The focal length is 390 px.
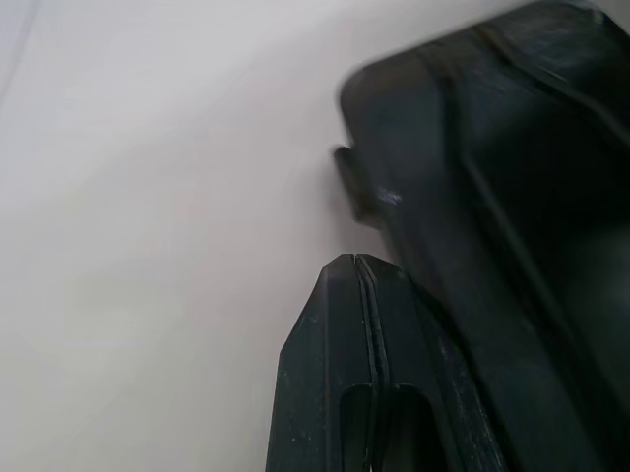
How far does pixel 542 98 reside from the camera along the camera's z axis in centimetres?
9.5

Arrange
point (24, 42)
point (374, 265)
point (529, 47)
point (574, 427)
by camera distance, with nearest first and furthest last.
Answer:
point (574, 427) < point (374, 265) < point (529, 47) < point (24, 42)

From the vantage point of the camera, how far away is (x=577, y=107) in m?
0.092

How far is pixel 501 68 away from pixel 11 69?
27.7cm

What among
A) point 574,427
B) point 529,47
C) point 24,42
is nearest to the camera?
point 574,427

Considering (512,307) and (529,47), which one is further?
(529,47)

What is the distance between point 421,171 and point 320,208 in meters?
0.044

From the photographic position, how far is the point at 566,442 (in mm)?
61

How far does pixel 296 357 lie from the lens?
0.203 feet

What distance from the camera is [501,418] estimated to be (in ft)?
0.204

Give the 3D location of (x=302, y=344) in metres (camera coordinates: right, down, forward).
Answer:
(-0.002, 0.018, 0.064)

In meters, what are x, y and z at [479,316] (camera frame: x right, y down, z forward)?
(0.030, 0.015, 0.072)

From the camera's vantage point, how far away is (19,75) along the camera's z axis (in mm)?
230

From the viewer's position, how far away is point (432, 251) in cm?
8.0

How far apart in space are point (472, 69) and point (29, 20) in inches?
11.68

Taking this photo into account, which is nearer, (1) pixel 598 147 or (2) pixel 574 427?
(2) pixel 574 427

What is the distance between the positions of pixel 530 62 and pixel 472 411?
0.300ft

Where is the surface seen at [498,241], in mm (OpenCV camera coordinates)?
(37, 1, 78)

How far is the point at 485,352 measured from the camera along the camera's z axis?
0.068 meters

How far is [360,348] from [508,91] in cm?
7.8

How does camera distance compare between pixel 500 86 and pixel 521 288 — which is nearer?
pixel 521 288

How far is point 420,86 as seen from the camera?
10.3 centimetres
